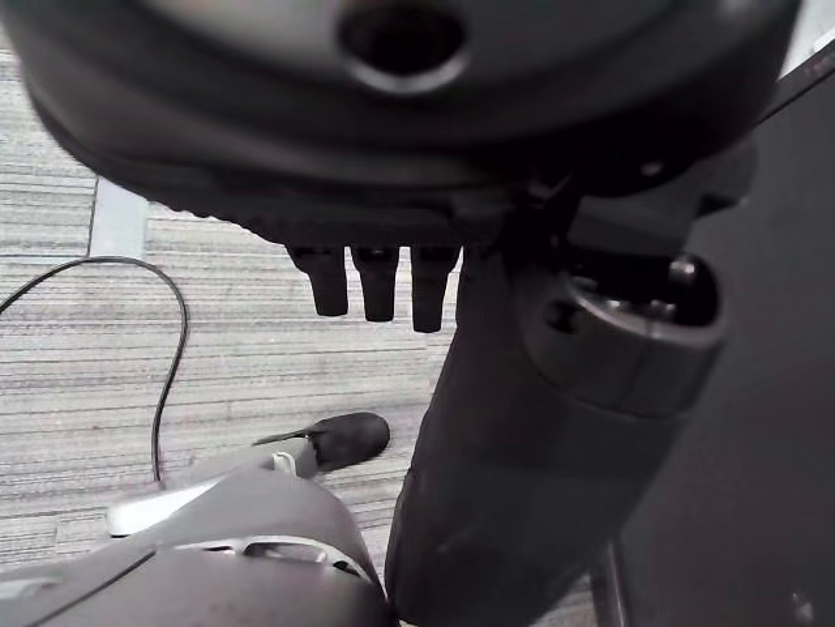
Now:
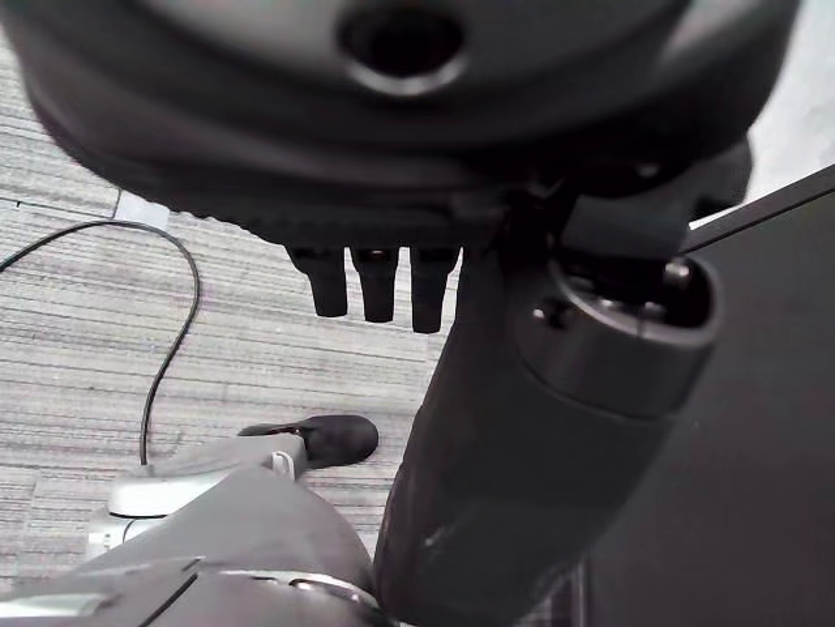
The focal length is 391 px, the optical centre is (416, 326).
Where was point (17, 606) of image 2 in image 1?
out of view
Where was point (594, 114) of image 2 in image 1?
on the gripper
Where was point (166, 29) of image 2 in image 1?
on the gripper
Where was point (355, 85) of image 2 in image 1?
on the gripper
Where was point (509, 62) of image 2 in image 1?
on the gripper
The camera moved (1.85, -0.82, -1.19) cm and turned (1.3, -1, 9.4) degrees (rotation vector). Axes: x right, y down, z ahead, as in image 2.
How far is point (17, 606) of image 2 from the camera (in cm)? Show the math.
Same point in image 1: out of view, so can't triangulate
Depth by eye ≈ 21.0 cm
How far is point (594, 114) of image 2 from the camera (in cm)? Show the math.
Same point in image 1: it moves with the camera, so can't triangulate
Depth by eye ≈ 4.4 cm
